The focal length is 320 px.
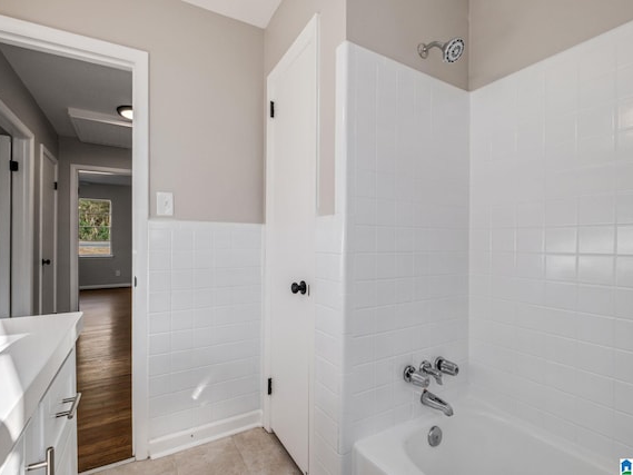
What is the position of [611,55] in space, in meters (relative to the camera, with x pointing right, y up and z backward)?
(1.12, 0.70, -1.26)

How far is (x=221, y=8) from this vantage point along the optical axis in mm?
1863

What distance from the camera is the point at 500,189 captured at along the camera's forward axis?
5.32 feet

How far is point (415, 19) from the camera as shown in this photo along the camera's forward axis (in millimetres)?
1512

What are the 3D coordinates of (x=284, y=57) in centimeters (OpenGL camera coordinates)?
(-18, 101, -179)

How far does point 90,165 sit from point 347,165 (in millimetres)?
4538

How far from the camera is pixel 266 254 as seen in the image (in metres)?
2.02

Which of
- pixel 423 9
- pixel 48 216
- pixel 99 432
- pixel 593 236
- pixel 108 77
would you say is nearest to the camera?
pixel 593 236

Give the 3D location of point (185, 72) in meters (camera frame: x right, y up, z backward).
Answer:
(-0.75, 0.94, -1.81)

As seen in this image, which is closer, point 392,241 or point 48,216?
point 392,241

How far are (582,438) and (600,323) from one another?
48 cm

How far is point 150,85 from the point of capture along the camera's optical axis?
1719mm

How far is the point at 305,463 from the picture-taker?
1.55 metres

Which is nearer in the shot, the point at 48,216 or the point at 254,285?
the point at 254,285

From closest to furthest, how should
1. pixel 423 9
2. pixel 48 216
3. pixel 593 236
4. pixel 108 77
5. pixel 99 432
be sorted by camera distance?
pixel 593 236 < pixel 423 9 < pixel 99 432 < pixel 108 77 < pixel 48 216

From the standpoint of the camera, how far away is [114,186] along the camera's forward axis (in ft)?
24.2

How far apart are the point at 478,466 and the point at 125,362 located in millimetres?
2937

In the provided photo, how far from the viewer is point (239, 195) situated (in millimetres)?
1980

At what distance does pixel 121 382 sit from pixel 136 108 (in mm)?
2149

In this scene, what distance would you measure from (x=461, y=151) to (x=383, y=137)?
574mm

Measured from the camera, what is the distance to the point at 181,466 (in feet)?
5.37

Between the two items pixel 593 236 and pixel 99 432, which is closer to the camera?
pixel 593 236

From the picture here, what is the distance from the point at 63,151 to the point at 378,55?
4.61 m
